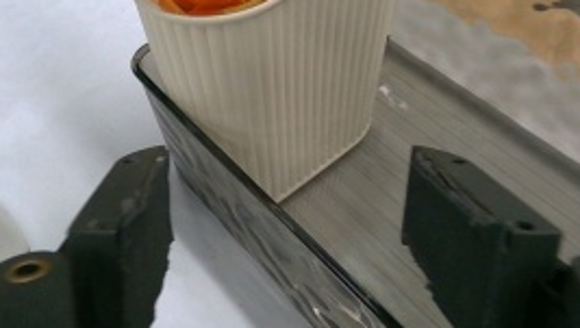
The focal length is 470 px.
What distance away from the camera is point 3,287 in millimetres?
58

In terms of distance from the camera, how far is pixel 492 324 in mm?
77

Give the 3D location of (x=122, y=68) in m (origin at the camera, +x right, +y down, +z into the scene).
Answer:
(-0.102, -0.058, 0.279)

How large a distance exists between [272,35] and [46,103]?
0.185 m

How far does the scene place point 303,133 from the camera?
19.1 centimetres

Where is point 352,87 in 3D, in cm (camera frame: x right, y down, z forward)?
(2.5, -3.1, 19.7)

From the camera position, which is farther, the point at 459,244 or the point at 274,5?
the point at 274,5

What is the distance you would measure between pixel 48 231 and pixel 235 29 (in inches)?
6.03

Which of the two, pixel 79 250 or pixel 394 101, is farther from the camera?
pixel 394 101

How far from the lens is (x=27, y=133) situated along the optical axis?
0.252 m

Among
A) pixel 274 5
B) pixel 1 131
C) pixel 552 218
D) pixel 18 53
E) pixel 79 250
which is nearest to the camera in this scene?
pixel 79 250

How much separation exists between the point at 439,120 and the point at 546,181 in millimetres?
56

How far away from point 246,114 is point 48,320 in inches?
4.48

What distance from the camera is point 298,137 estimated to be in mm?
192

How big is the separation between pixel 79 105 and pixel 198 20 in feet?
0.556

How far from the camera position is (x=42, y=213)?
0.225m

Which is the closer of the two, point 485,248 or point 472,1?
point 485,248

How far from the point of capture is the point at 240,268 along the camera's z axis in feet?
0.690

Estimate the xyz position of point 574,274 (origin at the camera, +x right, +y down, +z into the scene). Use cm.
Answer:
(3.8, 1.5, 6.8)

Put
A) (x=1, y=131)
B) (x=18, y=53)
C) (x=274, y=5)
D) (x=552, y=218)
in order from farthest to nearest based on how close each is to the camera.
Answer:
(x=18, y=53)
(x=1, y=131)
(x=552, y=218)
(x=274, y=5)

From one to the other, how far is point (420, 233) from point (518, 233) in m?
0.027

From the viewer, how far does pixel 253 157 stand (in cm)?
18.1

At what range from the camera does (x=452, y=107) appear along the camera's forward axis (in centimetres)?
25.8
